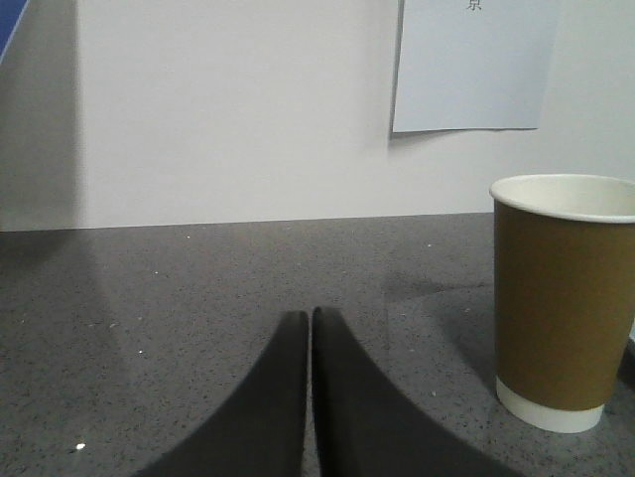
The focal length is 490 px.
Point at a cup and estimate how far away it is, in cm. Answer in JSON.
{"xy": [563, 226], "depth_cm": 23.8}
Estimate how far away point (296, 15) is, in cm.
58.9
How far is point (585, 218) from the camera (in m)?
0.23
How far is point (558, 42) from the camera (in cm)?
61.3
